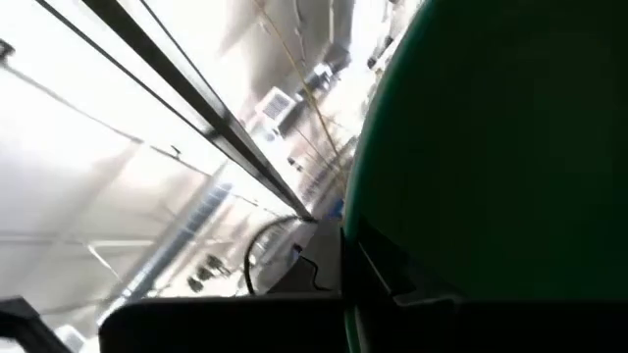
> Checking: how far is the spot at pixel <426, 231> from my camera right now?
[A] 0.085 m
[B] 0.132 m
[B] 0.132 m
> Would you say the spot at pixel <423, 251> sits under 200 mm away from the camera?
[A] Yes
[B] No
[A] Yes
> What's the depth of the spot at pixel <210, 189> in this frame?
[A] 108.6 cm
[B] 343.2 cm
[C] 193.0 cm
[B] 343.2 cm
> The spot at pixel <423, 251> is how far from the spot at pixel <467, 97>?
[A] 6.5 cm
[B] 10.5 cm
[A] 6.5 cm
